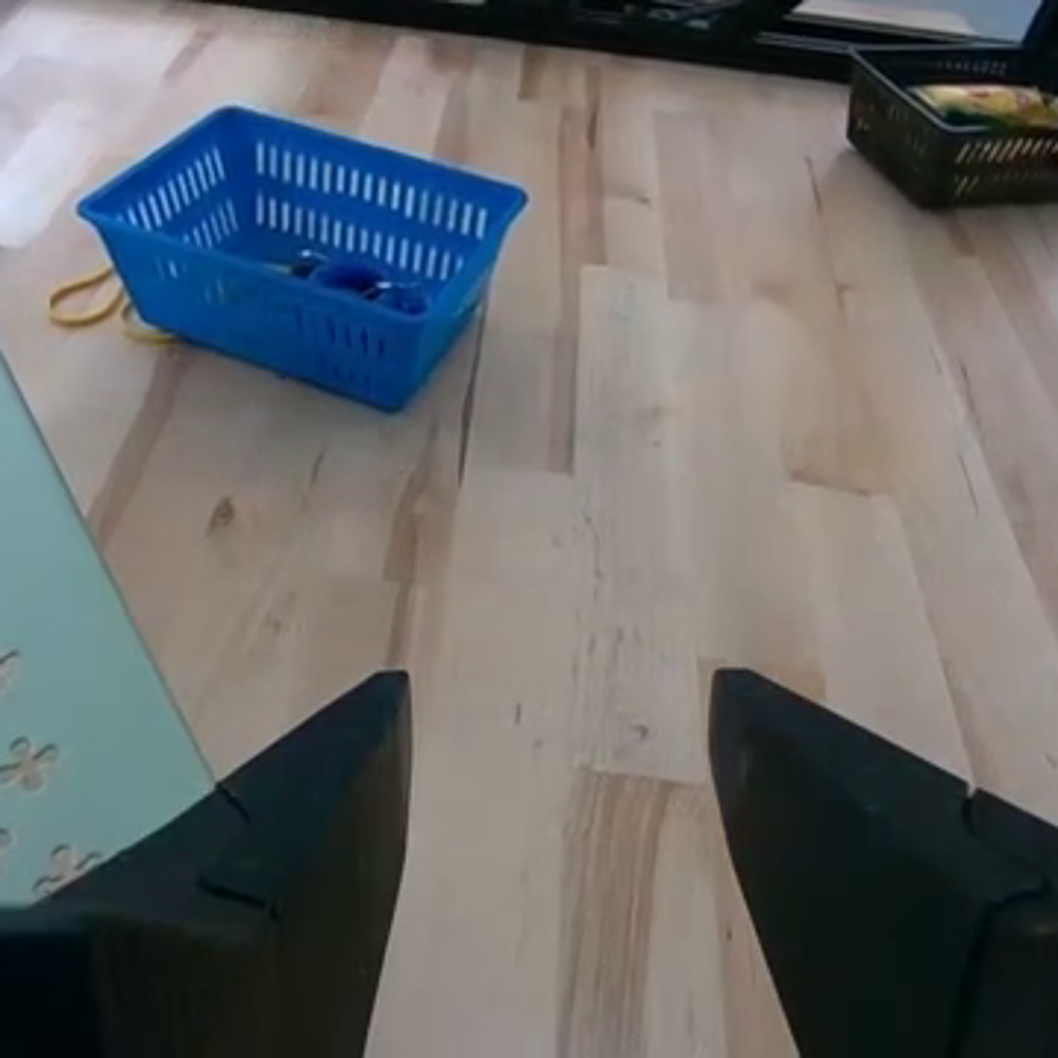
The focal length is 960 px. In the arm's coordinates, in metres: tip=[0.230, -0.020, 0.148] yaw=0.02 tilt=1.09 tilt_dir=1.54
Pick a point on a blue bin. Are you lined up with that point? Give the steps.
Blue bin: pixel (304, 242)
Spot straight below the gripper: below the image
Gap right in the image ~ -0.081 m
Gap up in the image ~ 0.348 m
Image right, in the arm's axes = (cos(yaw), sin(yaw)) = (cos(0.02), sin(0.02)) = (1.000, 0.020)
Image up, in the arm's axes = (-sin(yaw), cos(yaw)) = (-0.020, 1.000)
Move = gap right * image right + gap up * image up = -0.081 * (1.000, 0.020) + 0.348 * (-0.020, 1.000) = (-0.088, 0.346) m
Target = tip + move = (0.230, -0.020) + (-0.088, 0.346) = (0.142, 0.326) m
Length of the move = sqrt((-0.088)**2 + 0.346**2) = 0.357 m
Lined up (within 0.02 m)? 0.357 >= 0.02, so no
